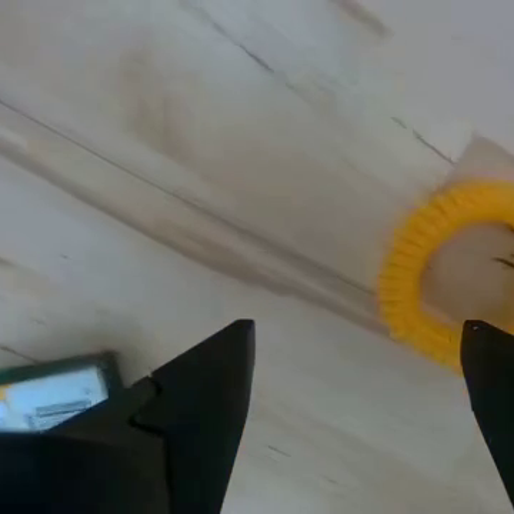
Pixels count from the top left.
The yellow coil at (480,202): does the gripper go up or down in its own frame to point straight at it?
up
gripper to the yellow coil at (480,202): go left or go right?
right
